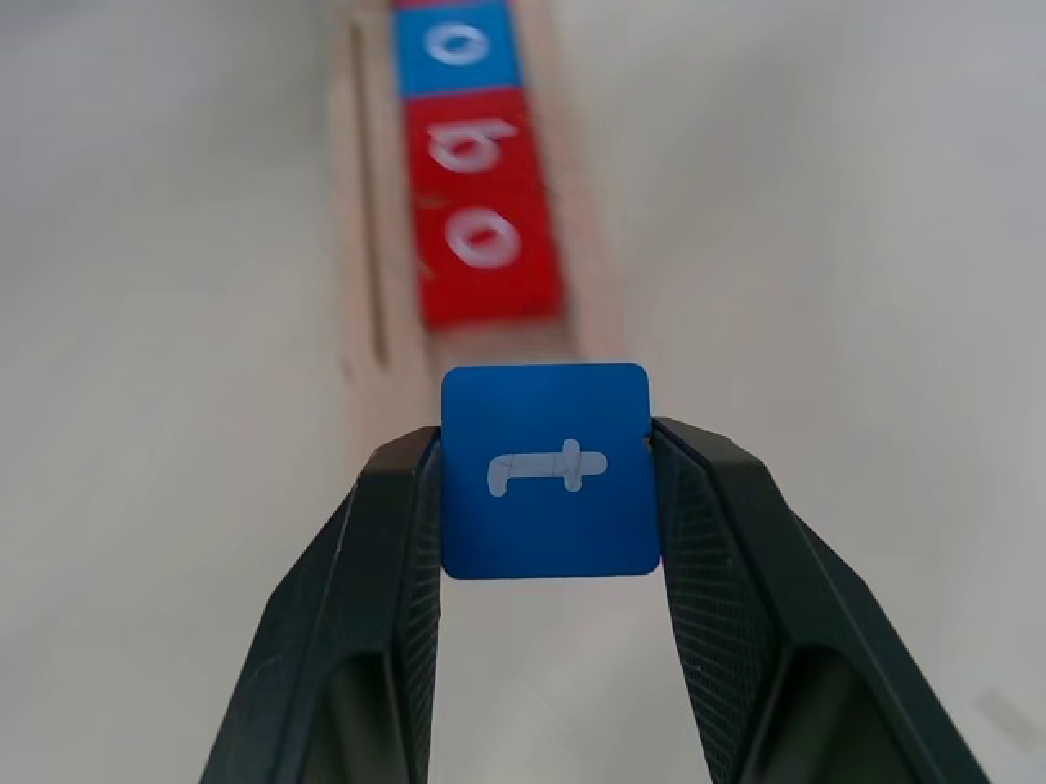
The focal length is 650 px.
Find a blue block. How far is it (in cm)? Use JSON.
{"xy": [549, 497], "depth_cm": 9.3}
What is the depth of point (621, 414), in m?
0.097
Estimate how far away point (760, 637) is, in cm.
6.0
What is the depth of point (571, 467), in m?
0.094
